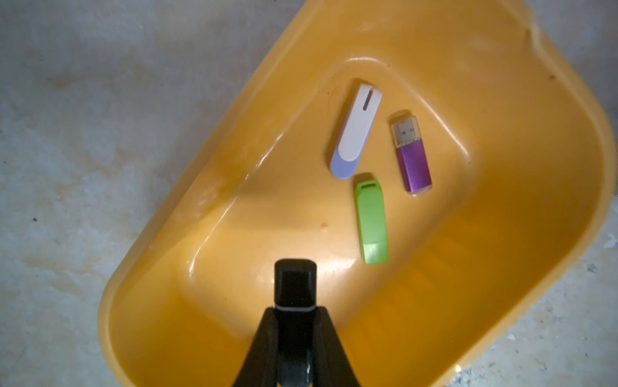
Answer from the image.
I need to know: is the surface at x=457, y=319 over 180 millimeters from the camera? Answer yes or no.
no
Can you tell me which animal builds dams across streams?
The beaver
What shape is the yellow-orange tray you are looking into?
It is a rectangle with rounded corners.
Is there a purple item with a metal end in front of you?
Yes, there is a purple item with a metal end.
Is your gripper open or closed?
Closed, around something black
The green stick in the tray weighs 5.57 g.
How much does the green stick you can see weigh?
5.57 g
